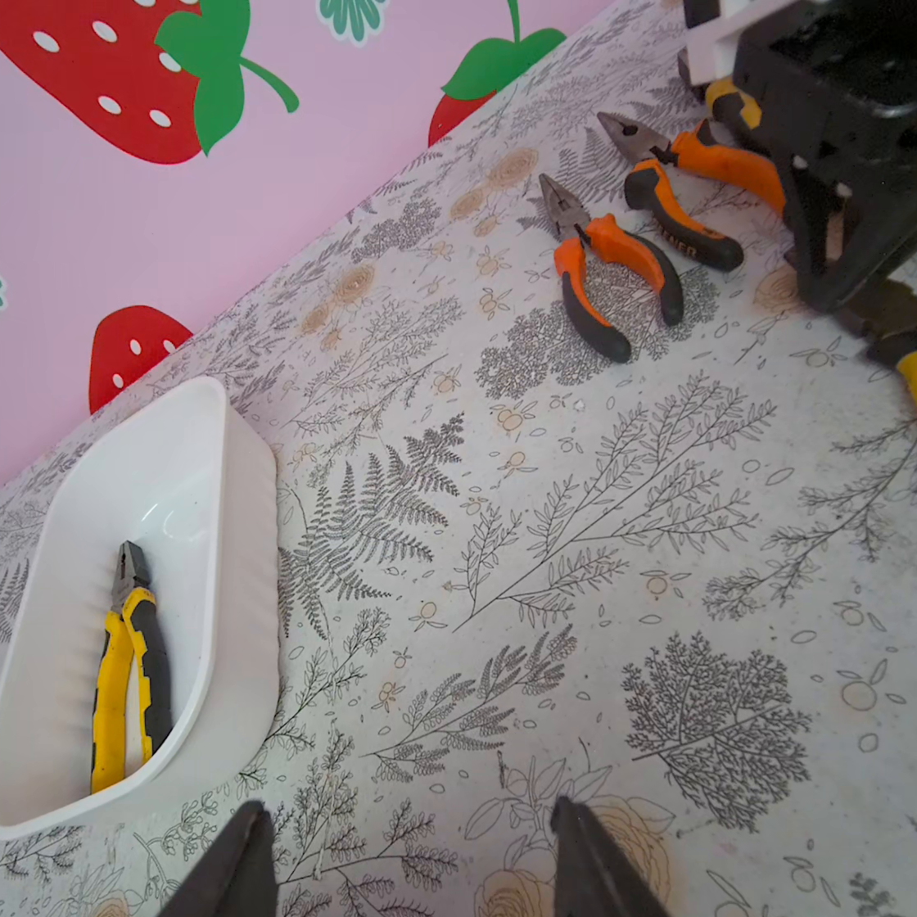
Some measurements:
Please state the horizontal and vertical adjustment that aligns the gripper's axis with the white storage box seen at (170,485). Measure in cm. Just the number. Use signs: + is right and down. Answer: -19.2, 8.3
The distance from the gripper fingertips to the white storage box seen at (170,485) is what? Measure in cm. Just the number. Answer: 37.6
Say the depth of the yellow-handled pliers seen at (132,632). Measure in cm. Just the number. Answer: 34.4
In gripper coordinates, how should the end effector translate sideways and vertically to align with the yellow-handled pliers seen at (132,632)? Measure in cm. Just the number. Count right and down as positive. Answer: -18.4, 13.1
